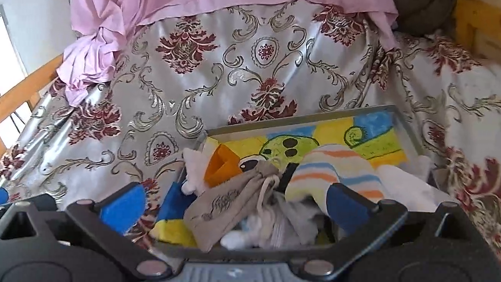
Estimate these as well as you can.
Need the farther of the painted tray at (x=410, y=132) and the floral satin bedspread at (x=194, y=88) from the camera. Probably the floral satin bedspread.
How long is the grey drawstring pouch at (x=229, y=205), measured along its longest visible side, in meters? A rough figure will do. Somewhere around 0.13 meters.
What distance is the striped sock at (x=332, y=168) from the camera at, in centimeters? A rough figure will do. It's 29 centimeters away.
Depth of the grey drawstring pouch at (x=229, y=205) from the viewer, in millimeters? The camera is 326 millimeters from the grey drawstring pouch at (x=229, y=205).
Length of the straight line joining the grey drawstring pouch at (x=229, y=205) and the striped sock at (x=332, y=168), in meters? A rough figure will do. approx 0.13 meters
